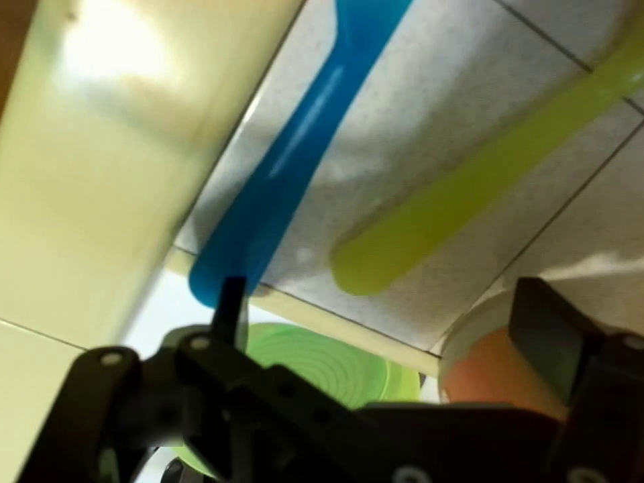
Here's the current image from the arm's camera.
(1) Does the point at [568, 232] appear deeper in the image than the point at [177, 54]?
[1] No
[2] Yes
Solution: [2] Yes
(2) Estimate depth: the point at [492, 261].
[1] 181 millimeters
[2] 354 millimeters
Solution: [1] 181 millimeters
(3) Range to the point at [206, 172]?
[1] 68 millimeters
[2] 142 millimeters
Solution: [2] 142 millimeters
